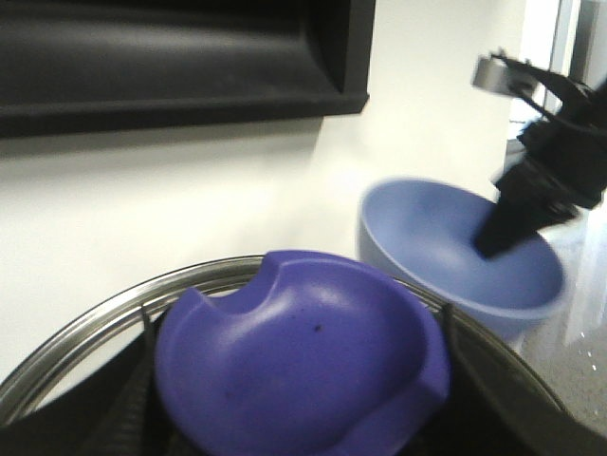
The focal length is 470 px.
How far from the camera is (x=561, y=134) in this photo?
1.033 feet

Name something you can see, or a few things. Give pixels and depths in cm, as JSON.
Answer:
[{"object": "light blue bowl", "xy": [446, 247], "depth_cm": 37.9}, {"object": "lid", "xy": [303, 361], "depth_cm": 9.3}]

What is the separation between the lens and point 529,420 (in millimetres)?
66

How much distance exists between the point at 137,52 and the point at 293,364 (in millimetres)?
365

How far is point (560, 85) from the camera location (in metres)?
0.329

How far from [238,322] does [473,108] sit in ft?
2.298

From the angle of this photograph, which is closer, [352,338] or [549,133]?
[352,338]

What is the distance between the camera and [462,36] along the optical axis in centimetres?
65.8

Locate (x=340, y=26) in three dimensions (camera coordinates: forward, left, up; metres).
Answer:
(0.467, -0.036, 0.182)

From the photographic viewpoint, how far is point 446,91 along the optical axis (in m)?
0.670

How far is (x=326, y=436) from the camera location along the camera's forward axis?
82 mm

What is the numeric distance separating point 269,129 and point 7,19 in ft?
0.851

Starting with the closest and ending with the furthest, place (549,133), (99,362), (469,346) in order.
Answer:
(469,346), (99,362), (549,133)

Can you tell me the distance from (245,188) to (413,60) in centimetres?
28.8

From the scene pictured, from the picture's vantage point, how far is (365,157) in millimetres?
617

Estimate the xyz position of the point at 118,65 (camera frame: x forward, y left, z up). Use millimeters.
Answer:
(381, 150, 116)

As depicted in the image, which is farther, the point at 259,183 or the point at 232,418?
the point at 259,183

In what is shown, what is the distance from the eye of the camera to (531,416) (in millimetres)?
67
